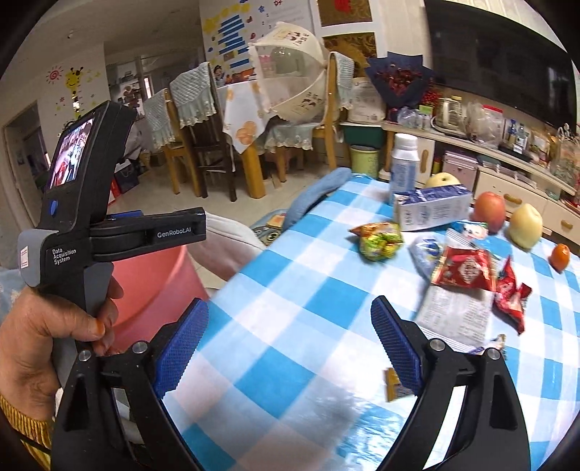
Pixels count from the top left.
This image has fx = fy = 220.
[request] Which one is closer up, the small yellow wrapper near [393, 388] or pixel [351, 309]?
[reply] The small yellow wrapper near [393, 388].
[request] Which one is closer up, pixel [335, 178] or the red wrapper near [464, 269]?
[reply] The red wrapper near [464, 269].
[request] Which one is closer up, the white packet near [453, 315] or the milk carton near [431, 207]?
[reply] The white packet.
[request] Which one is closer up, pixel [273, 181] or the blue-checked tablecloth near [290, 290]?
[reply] The blue-checked tablecloth near [290, 290].
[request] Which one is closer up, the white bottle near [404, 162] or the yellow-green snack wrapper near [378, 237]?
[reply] The yellow-green snack wrapper.
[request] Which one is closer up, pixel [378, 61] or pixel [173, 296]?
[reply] Pixel [173, 296].
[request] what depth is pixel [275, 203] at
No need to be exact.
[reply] 1404mm.
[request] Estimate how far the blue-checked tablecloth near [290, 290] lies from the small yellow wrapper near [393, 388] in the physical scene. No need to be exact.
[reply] 162mm.
